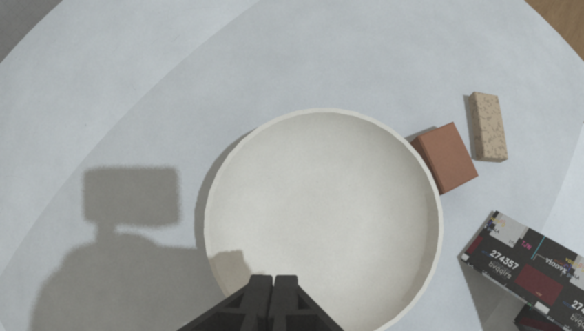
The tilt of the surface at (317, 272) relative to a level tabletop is 0 deg.
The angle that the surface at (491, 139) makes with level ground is 0 deg.
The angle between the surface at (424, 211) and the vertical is 33 deg.
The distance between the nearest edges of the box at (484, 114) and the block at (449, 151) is 16mm.
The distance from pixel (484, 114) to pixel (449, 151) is 53mm.
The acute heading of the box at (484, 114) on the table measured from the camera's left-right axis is 86 deg.
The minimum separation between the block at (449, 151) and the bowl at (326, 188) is 15mm.
